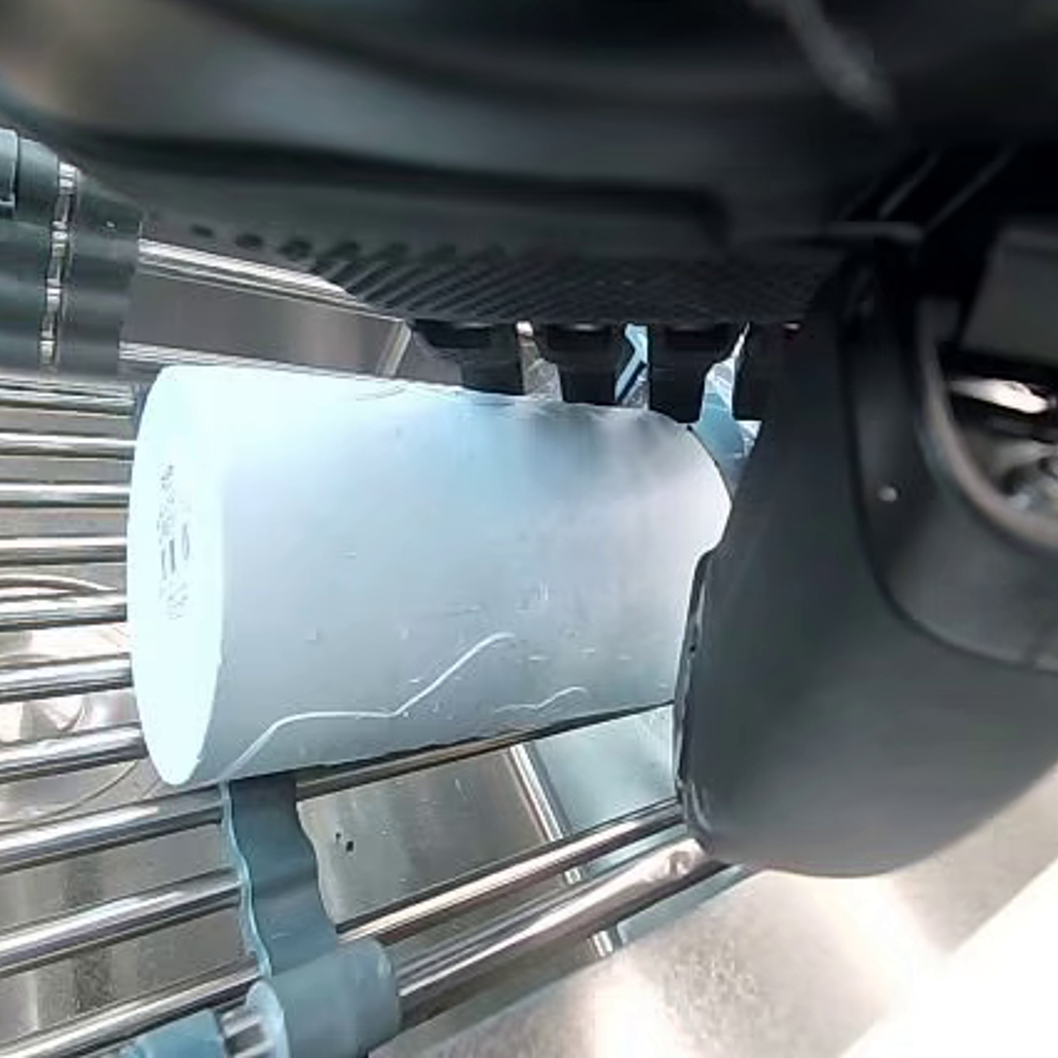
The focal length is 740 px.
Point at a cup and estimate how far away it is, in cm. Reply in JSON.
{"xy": [394, 561], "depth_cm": 9.7}
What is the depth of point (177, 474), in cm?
10.2
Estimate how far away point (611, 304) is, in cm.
7.8
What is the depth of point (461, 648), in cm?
10.3
